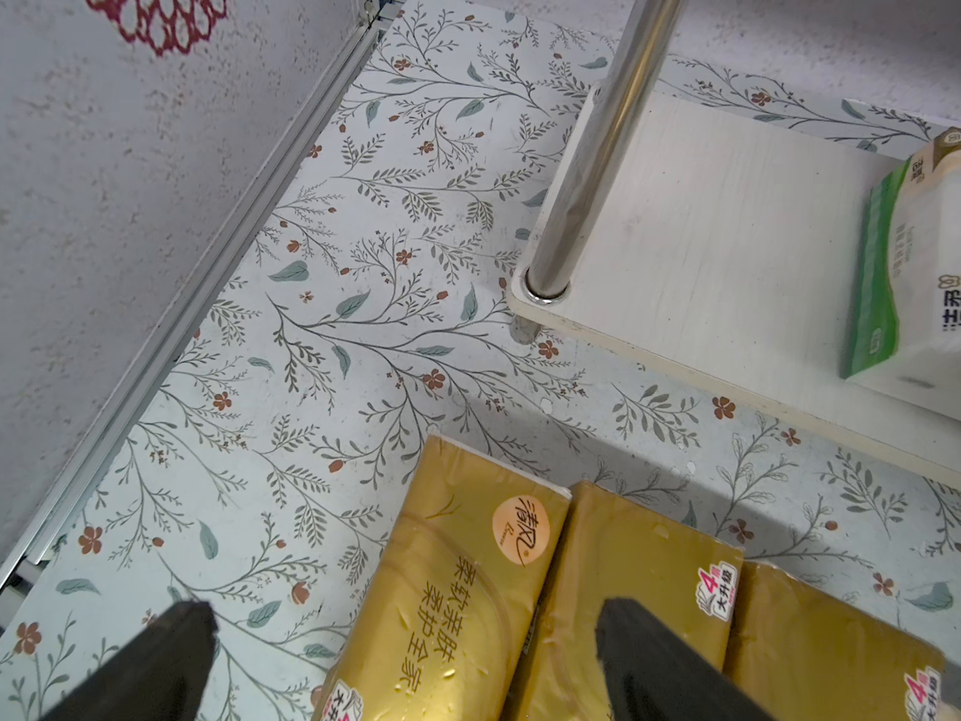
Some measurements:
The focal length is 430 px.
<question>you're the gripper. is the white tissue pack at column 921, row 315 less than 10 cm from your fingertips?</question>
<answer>no</answer>
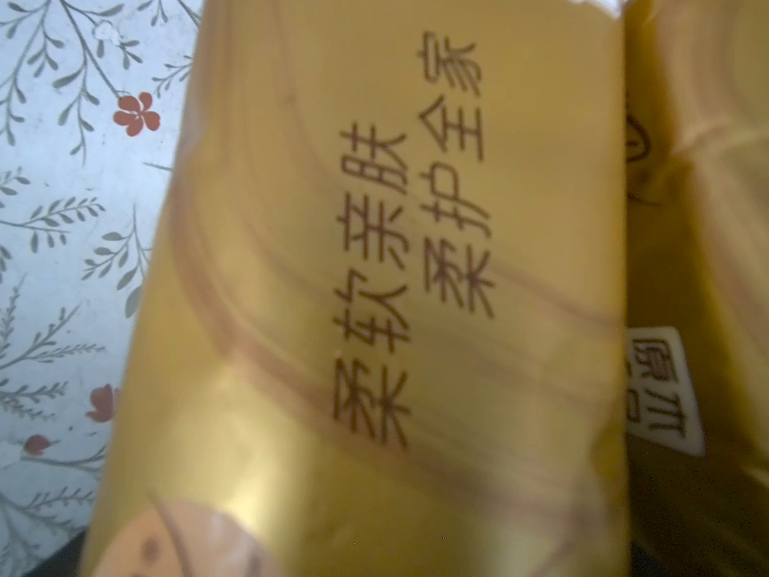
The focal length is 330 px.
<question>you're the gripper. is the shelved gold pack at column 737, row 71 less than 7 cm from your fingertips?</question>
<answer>no</answer>
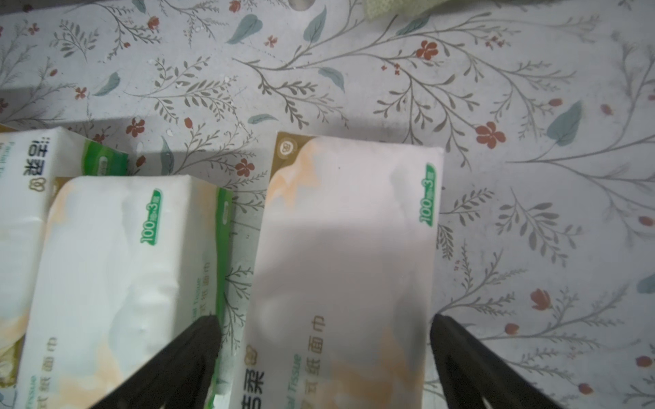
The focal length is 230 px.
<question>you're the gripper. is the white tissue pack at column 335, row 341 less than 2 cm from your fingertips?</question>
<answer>yes</answer>
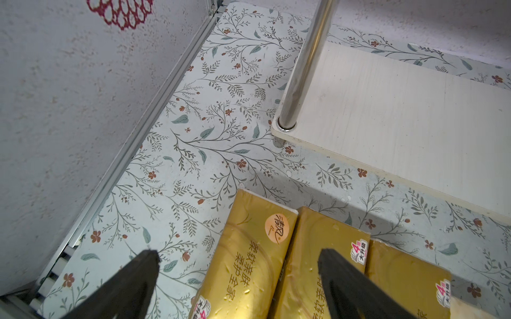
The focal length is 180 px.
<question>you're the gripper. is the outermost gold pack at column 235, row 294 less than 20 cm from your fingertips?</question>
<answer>yes</answer>
